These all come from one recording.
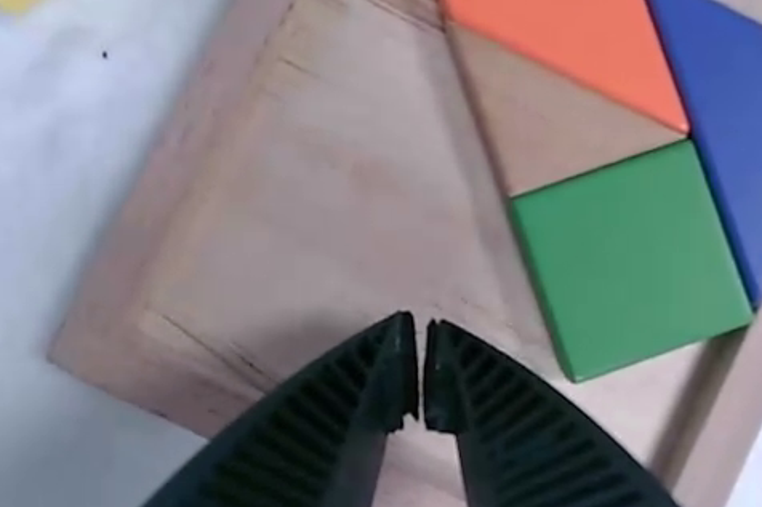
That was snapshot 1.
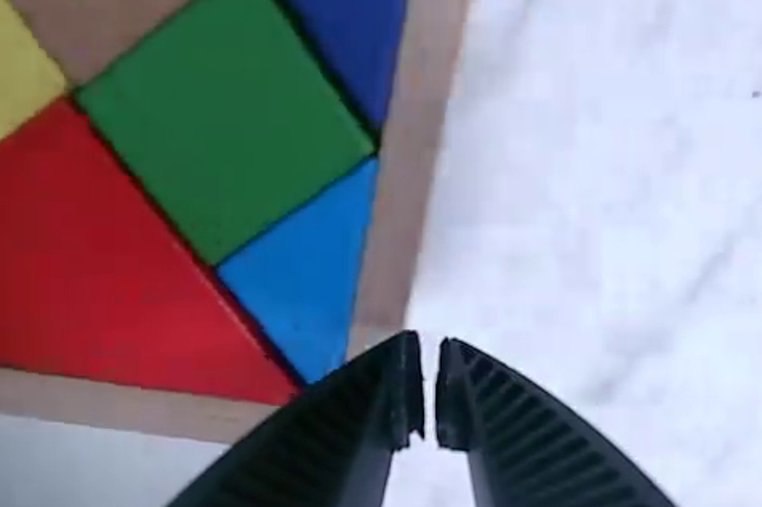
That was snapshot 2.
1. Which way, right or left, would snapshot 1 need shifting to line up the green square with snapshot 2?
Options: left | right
left
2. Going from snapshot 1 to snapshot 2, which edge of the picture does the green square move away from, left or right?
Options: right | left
right
